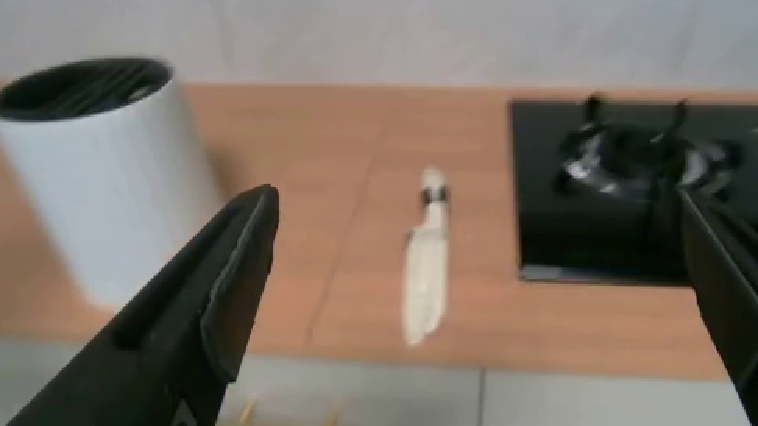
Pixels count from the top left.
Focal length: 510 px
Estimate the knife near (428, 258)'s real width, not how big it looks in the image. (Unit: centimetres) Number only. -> 4.3
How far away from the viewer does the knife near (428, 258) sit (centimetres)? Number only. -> 49.3
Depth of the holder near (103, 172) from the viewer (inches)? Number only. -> 16.1
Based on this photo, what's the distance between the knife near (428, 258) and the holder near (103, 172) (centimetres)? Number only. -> 28.5
